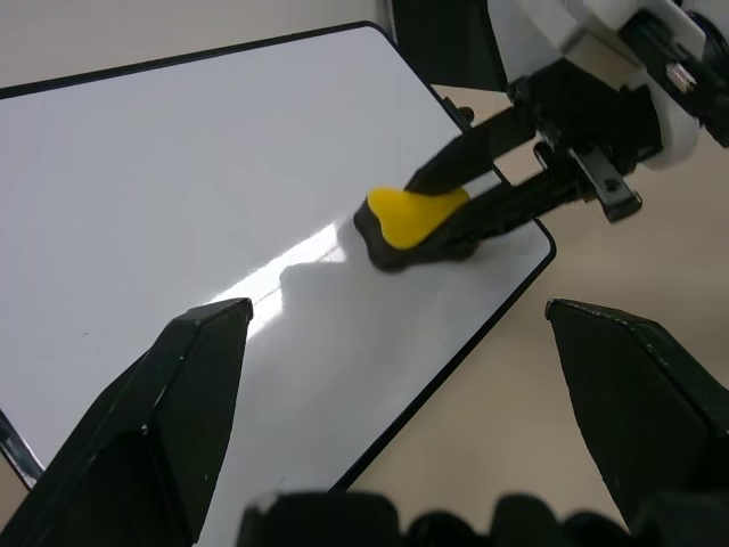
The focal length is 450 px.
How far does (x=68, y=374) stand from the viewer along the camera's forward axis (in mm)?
142

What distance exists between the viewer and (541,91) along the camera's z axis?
0.588 feet

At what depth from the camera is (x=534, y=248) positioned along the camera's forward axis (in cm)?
27.4

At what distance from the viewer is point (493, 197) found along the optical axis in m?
0.20

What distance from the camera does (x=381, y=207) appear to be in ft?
0.69

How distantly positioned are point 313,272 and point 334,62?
0.463ft

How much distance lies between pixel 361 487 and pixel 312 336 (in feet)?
0.20

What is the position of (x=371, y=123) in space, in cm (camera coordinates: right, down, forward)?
(0.4, -8.7, 25.5)

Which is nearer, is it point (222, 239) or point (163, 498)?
point (163, 498)

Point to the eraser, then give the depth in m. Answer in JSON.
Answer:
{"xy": [404, 217], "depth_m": 0.218}

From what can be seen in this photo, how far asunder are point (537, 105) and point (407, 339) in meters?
0.11

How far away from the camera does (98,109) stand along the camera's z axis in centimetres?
18.3

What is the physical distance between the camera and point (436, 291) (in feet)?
0.74

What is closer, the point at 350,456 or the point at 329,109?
the point at 350,456

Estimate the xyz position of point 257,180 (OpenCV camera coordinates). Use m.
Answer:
(-0.048, -0.044, 0.204)

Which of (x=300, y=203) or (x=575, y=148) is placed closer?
(x=575, y=148)

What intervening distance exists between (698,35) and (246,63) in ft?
0.64

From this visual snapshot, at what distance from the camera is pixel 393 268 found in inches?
8.59
